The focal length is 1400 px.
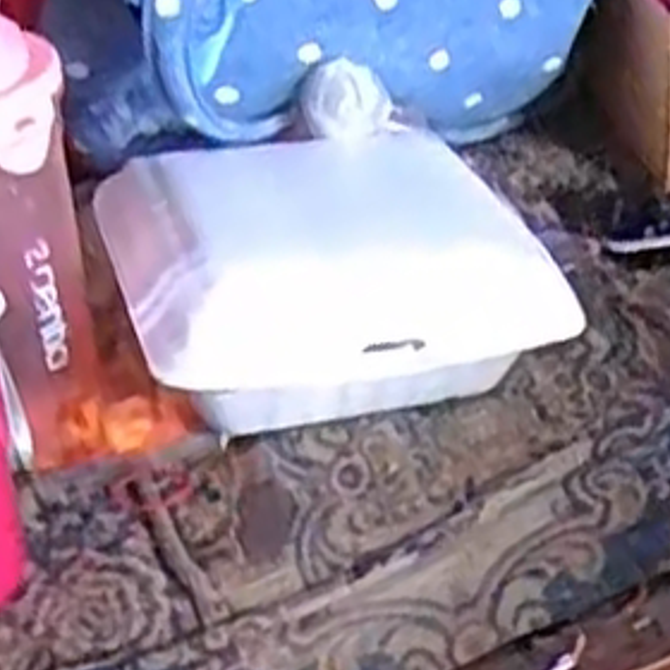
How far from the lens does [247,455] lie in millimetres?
598

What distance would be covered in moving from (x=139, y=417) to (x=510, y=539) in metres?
0.168

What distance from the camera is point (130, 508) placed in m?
0.585

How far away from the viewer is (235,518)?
0.574 m

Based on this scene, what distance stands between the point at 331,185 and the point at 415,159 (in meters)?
0.043

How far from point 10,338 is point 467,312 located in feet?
0.631

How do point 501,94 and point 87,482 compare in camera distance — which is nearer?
point 87,482

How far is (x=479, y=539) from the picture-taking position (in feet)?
1.835

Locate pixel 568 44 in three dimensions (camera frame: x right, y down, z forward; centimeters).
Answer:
(12.6, -15.6, 76.4)

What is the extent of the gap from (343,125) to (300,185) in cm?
4.9

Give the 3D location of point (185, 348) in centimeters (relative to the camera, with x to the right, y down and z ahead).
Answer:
(-5.9, 0.5, 55.5)

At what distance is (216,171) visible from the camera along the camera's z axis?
663 mm

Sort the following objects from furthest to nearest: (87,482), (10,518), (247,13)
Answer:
1. (247,13)
2. (87,482)
3. (10,518)

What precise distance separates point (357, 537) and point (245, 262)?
4.88 inches

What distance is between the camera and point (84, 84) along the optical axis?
718 mm

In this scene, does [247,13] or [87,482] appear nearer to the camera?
[87,482]

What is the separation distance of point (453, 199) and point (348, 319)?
94 mm

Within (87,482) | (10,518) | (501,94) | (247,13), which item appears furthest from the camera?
(501,94)

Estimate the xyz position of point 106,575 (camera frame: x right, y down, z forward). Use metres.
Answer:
(-0.092, 0.096, 0.556)

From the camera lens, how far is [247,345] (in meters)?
0.545

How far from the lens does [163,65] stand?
0.635m

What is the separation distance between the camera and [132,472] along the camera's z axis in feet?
1.966
